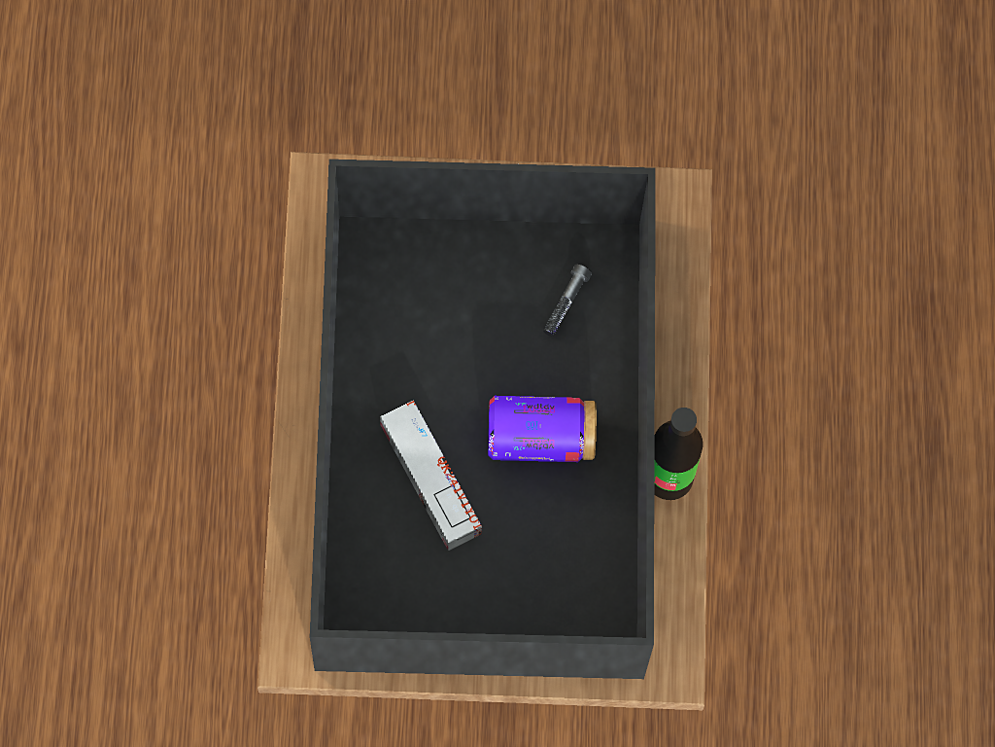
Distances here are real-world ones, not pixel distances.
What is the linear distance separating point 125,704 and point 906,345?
1.266m

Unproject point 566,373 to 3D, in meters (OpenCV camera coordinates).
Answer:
(0.087, -0.001, 3.916)

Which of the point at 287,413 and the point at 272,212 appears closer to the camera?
the point at 287,413

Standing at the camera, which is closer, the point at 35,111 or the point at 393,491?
the point at 393,491

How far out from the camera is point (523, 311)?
394.1cm

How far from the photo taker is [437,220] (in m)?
3.978

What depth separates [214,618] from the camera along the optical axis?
14.769 feet

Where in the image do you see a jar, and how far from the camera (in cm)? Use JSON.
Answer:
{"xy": [541, 429], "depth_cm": 381.0}

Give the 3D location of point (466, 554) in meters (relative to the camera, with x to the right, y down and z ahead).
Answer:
(-0.038, 0.223, 3.837)

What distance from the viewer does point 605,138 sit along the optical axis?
475.7cm

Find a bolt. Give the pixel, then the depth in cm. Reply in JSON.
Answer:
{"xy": [567, 298], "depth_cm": 392.7}

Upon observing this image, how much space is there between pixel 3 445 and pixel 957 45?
1.577 metres

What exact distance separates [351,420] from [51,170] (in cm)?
103.2

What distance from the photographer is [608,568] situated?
383.5 centimetres

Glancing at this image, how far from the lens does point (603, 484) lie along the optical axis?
12.696 feet

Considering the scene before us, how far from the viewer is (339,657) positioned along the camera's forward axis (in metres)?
3.718

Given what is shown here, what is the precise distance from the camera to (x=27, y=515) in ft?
14.910

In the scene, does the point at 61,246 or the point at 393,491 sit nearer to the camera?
the point at 393,491

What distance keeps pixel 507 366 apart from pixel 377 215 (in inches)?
10.18
